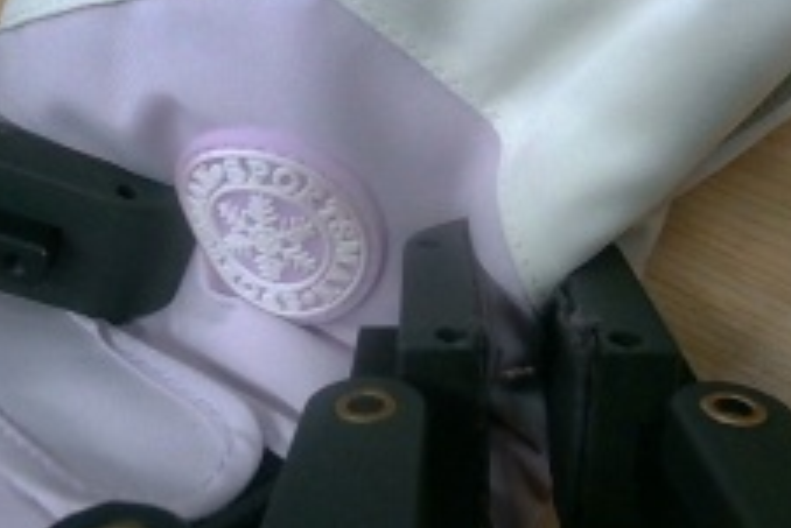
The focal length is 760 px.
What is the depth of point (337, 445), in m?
0.064
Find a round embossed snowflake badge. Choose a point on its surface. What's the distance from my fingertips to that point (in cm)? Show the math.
Where the fingertips would meet: at (489, 299), depth ≈ 11.2 cm
Round embossed snowflake badge: at (285, 218), depth ≈ 9.3 cm
Ahead = object depth - fingertip depth = 9.3 - 11.2 = -1.9 cm
Right of the fingertips ≈ -2.6 cm
Down from the fingertips ≈ -1.1 cm
Total distance = √(ahead² + right² + down²) = √((-1.9)² + (-2.6)² + (-1.1)²) = 3.4 cm
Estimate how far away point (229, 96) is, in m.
0.088
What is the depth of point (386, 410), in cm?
6.9
